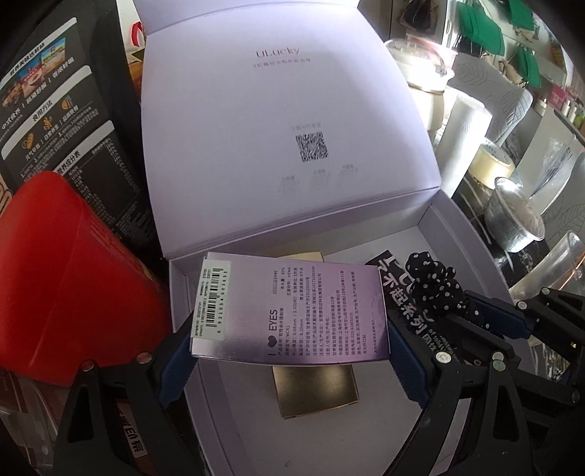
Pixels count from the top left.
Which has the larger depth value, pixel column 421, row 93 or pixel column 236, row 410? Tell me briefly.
Pixel column 421, row 93 is further away.
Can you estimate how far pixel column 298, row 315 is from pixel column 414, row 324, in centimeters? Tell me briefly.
About 10 cm apart.
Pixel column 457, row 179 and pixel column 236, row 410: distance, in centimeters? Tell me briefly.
approx 30 cm
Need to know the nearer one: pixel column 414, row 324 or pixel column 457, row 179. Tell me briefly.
Pixel column 414, row 324.
